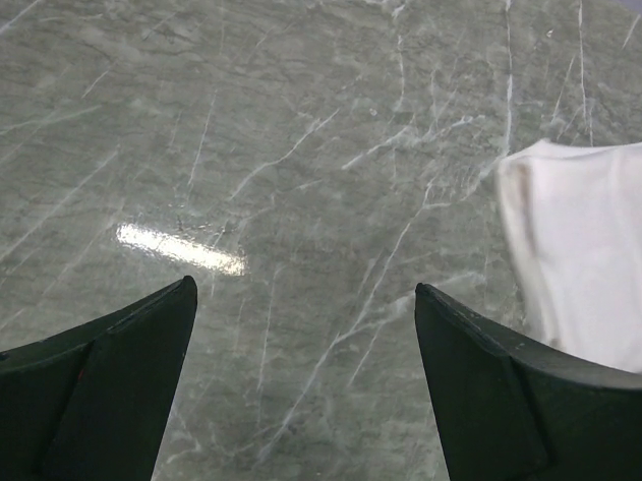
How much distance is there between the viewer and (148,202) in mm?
309

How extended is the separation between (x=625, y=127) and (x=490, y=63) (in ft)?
0.600

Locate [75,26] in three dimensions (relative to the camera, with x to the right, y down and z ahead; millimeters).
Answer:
(-199, -173, 320)

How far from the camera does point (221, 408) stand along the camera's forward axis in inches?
11.63

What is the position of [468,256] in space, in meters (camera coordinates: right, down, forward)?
(0.138, 0.015, 0.372)

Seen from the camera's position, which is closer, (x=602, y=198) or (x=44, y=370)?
(x=44, y=370)

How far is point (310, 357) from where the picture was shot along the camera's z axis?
31.9 centimetres

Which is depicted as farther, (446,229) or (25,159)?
(446,229)

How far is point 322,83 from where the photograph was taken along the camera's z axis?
0.366 meters

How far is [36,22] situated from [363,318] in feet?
1.163

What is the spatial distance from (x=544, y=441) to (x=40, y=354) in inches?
3.66

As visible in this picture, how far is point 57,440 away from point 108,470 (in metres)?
0.024

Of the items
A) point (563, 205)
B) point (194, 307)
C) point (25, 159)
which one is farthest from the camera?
point (563, 205)

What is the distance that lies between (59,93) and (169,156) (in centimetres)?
9.5

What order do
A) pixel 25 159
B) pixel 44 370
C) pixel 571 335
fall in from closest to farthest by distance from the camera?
pixel 44 370, pixel 25 159, pixel 571 335

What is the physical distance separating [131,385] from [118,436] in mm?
12

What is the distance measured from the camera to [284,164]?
0.343 meters

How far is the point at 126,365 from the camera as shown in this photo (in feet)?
0.316

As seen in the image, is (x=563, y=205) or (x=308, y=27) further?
(x=563, y=205)

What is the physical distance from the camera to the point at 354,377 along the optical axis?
32.5 centimetres

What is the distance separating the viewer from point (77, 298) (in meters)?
0.285

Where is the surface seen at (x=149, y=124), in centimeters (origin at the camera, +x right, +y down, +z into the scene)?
(-13.9, -9.4, 32.0)

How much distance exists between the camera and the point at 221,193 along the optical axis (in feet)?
1.066
